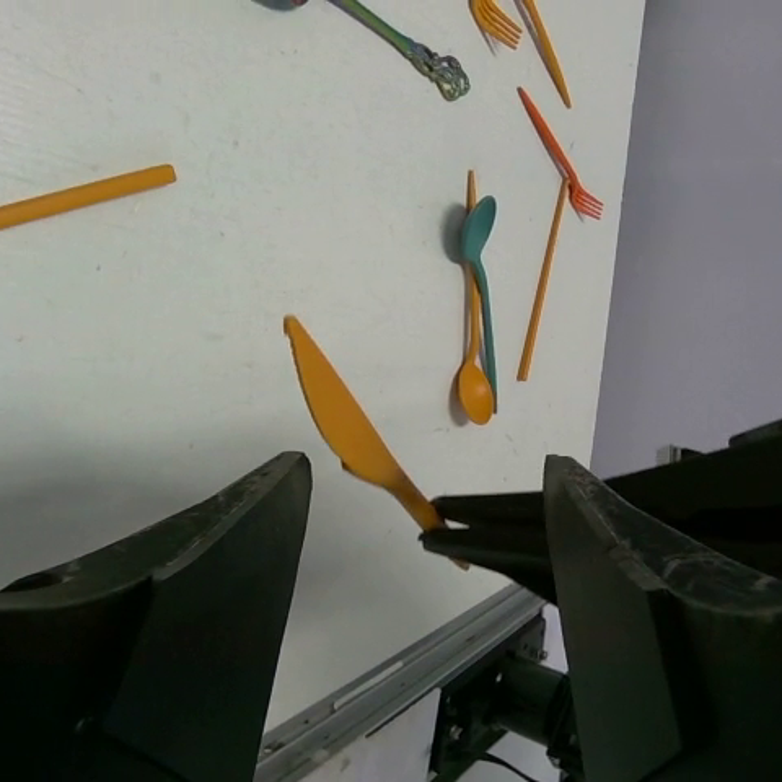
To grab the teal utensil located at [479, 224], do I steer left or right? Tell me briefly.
Easy: right.
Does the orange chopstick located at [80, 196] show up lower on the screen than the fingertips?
No.
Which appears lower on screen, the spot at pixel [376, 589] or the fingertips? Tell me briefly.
In the photo, the spot at pixel [376, 589] appears lower than the fingertips.
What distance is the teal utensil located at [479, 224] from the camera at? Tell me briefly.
Roughly 423 mm from the viewpoint.
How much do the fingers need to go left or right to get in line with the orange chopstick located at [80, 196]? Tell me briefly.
Around 122 mm to the left.
